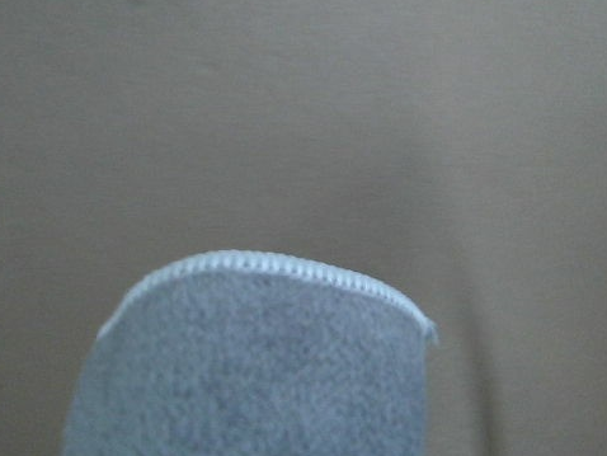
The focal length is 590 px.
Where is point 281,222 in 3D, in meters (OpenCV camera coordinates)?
(-0.007, -0.002, 0.179)

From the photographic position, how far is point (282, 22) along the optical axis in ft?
0.589

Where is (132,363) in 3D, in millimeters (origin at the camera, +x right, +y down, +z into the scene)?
(-37, 29, 125)

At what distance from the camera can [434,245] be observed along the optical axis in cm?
18.3

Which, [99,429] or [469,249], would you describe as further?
[469,249]

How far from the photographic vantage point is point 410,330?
0.152 m

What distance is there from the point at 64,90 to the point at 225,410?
0.114 m

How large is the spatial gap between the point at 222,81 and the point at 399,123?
0.055m

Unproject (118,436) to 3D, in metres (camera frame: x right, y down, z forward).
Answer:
(-0.038, 0.043, 0.120)

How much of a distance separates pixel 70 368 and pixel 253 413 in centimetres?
8.6

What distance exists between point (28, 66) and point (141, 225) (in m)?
0.058

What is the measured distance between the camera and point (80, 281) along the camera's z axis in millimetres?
173

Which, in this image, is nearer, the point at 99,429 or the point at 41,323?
the point at 99,429

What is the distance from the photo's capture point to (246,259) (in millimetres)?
134

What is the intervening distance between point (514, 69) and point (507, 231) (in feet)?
0.165

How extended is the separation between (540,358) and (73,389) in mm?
143

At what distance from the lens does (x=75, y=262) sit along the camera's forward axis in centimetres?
17.3

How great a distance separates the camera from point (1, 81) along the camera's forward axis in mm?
172

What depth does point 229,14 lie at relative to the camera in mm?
178

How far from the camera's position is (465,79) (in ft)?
0.605

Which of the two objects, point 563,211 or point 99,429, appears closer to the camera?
point 99,429
